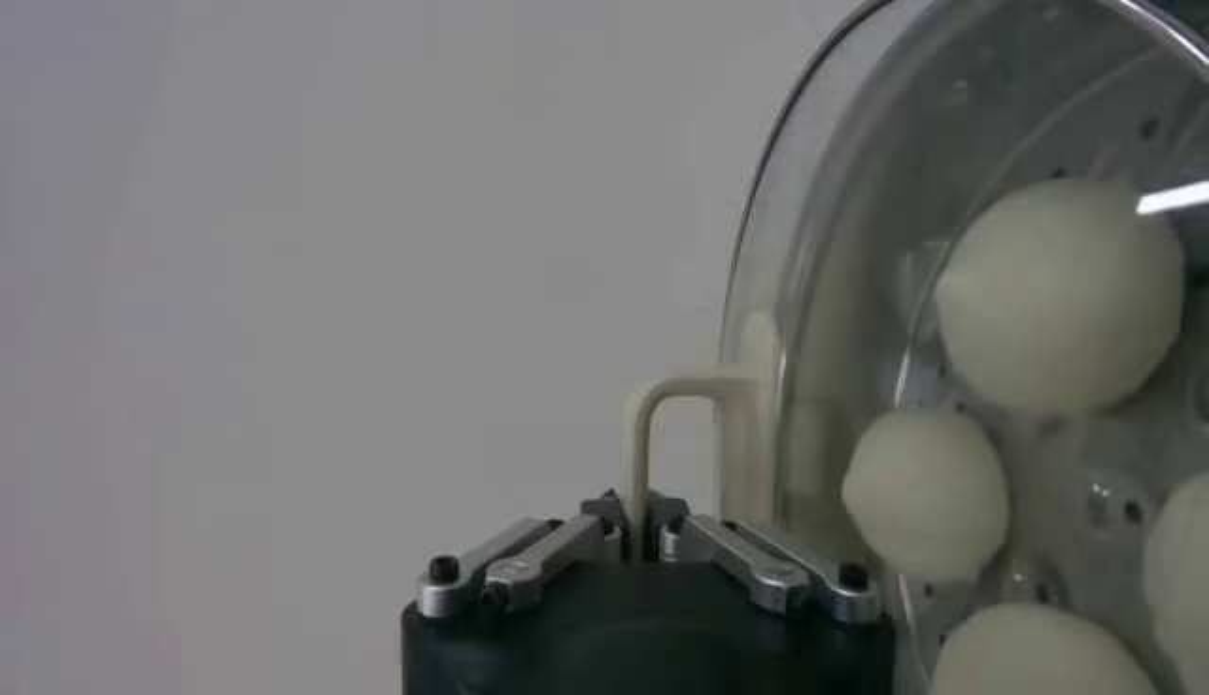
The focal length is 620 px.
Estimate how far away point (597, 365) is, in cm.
50.6
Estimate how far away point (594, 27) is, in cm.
46.8
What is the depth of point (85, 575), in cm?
48.1
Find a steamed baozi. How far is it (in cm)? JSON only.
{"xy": [1055, 293], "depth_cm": 17.6}
